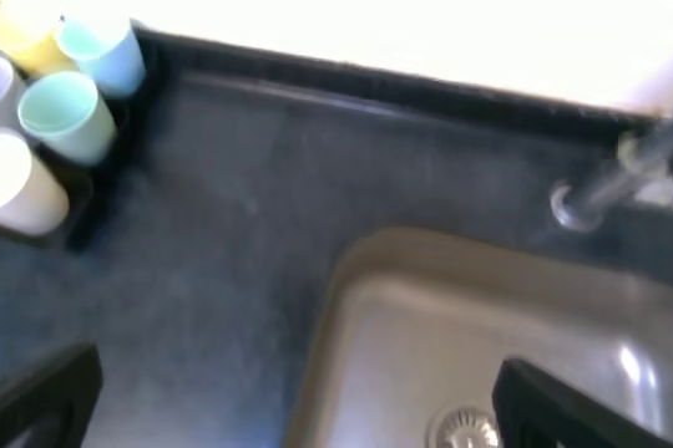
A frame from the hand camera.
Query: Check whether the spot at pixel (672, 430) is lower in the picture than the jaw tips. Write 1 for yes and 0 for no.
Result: 1.
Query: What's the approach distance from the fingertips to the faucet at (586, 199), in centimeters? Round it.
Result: Roughly 28 cm ahead of the tips.
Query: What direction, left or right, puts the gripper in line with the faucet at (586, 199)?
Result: Right, as far as I can tell.
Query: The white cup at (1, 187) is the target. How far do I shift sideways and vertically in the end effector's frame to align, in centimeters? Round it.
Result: It's 27 cm to the left and 6 cm down.
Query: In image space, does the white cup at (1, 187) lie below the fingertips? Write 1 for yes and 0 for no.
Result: 0.
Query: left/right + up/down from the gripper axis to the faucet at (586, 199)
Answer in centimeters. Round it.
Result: In the tool frame, pointing the fingers straight at the faucet at (586, 199) calls for a shift of 27 cm to the right and 8 cm down.
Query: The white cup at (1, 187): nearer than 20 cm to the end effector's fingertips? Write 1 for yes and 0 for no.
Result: 0
